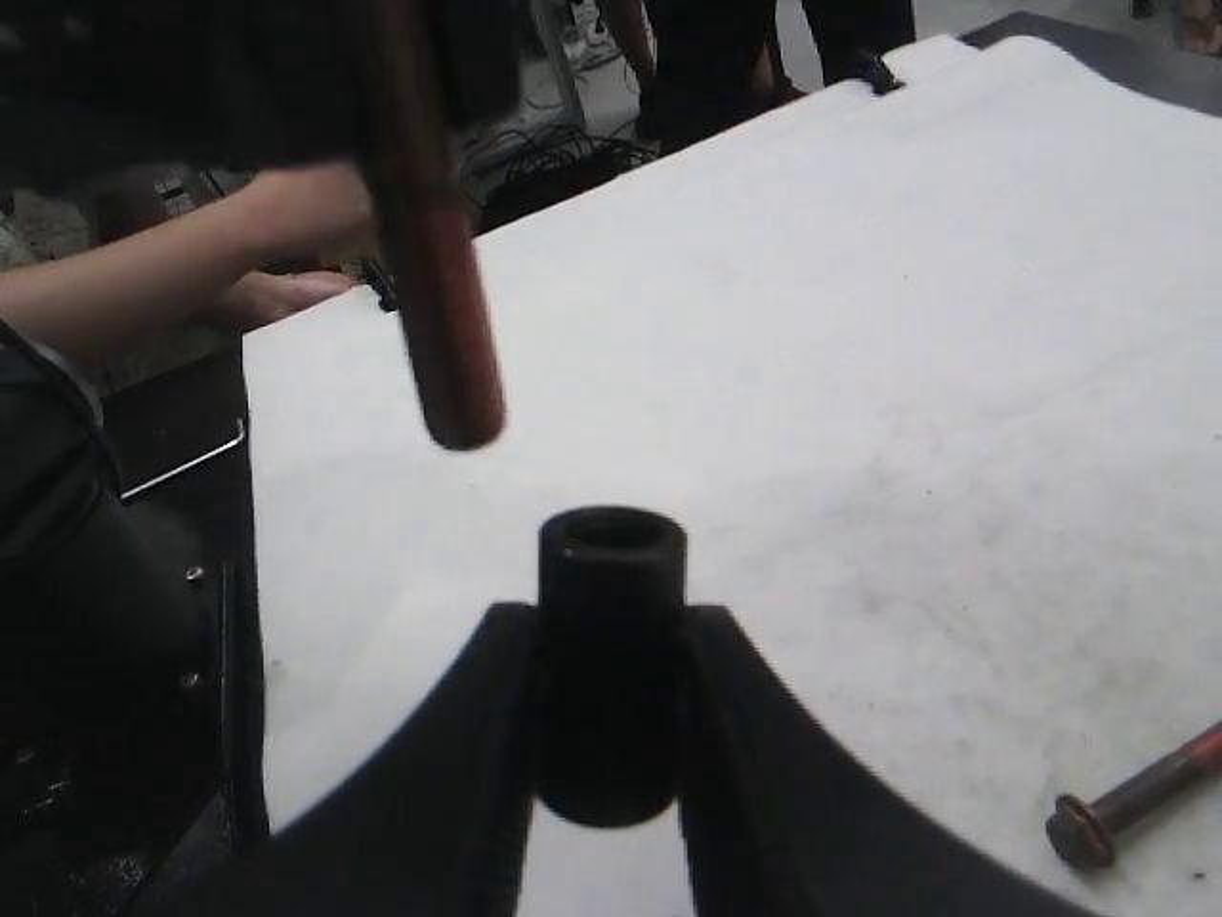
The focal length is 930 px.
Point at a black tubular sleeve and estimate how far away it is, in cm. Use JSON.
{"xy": [611, 572], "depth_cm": 10.4}
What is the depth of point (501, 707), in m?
0.090
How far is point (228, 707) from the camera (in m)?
0.391
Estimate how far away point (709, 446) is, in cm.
45.3
